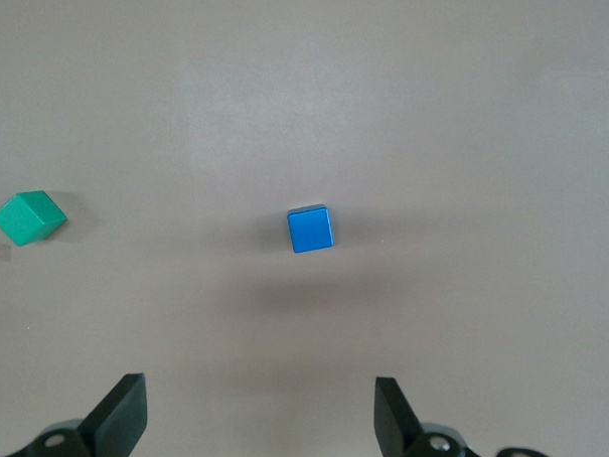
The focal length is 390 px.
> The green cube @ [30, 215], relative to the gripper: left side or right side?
Left.
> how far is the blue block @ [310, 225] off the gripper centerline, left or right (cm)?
Right by 3.9 centimetres.
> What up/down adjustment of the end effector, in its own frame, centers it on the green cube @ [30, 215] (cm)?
Up by 5.7 centimetres.
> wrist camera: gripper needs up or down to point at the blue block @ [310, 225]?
Up.
